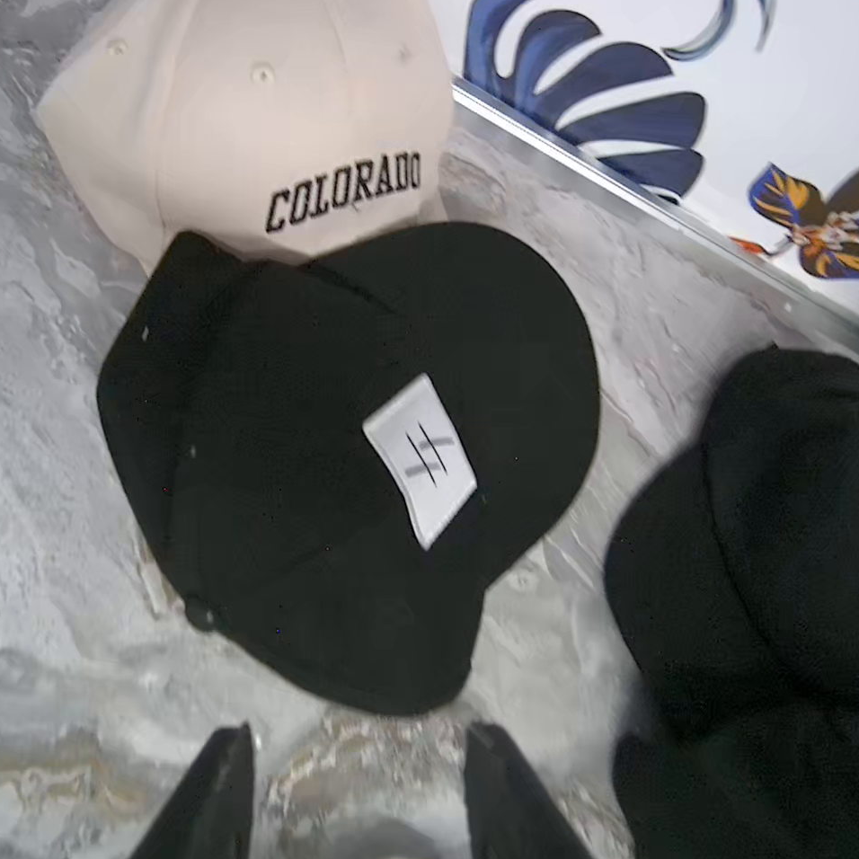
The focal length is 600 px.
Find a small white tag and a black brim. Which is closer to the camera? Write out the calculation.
Small white tag: at (409, 429), depth ≈ 23.1 cm
Black brim: at (714, 672), depth ≈ 32.1 cm
Depths: 23.1 < 32.1
Answer: small white tag
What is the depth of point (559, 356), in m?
0.29
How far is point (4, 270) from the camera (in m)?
0.27
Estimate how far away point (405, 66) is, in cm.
25.5
